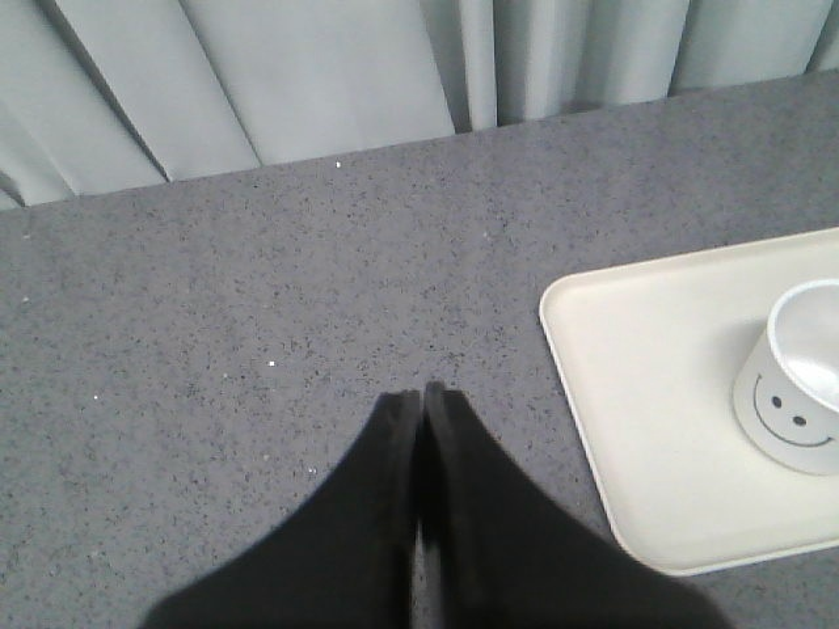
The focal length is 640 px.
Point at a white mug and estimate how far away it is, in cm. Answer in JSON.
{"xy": [788, 380], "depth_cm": 34.9}
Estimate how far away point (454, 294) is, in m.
0.513
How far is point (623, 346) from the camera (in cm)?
46.6
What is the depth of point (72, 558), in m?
0.414
